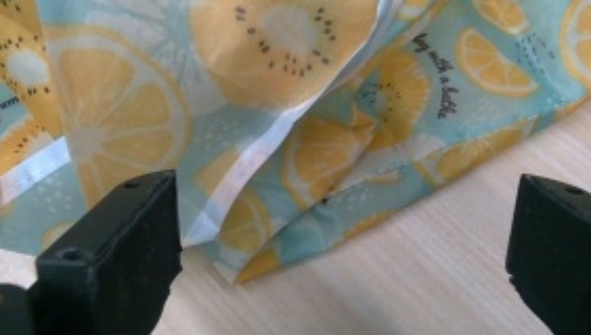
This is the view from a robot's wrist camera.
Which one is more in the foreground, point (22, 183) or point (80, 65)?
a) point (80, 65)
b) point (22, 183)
a
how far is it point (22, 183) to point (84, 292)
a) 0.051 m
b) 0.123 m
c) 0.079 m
c
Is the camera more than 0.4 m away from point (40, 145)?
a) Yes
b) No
b
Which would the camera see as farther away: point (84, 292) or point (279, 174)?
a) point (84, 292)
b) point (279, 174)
b
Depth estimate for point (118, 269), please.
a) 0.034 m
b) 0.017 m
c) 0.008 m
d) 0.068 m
d
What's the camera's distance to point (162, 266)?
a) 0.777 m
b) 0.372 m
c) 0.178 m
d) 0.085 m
d
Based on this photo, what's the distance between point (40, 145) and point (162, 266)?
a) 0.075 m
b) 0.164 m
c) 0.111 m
c
